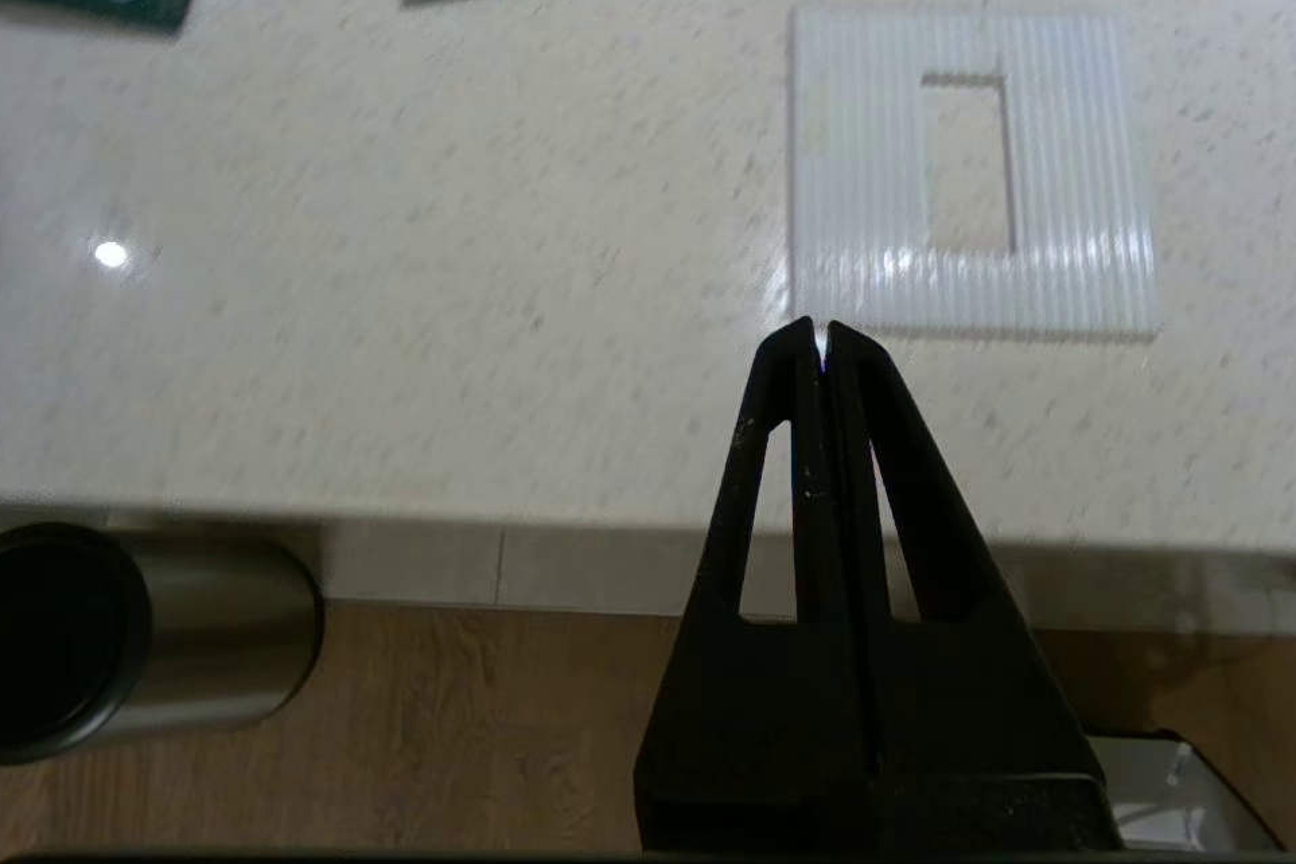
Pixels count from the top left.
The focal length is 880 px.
Input: For a two-finger grasp, how wide is the rectangular cutout?
Output: 1 inch
Input: How far is the rectangular cutout from me, looking through this camera?
Output: 12 inches
